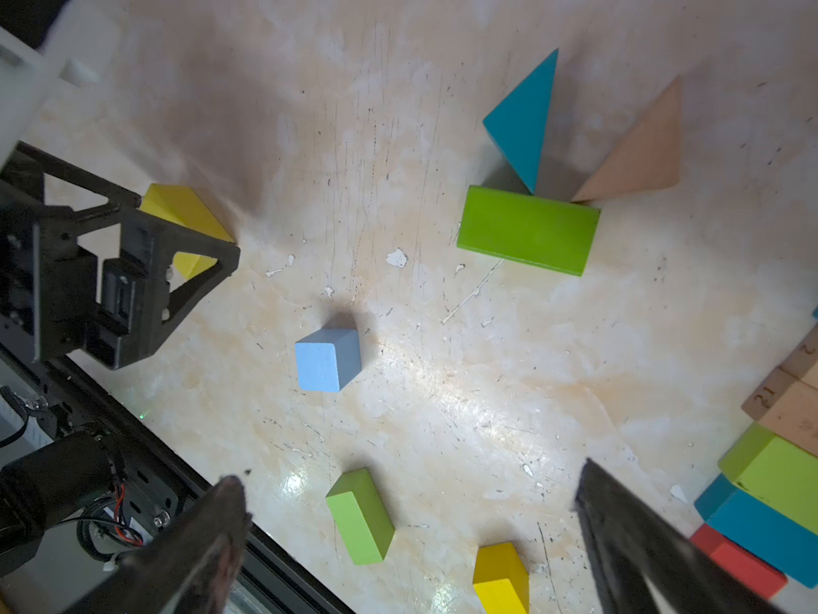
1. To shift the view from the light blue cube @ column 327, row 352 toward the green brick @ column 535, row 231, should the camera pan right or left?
right
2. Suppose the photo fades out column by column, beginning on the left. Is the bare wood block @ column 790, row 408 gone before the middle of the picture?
no
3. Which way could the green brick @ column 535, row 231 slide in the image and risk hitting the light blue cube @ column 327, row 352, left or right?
left
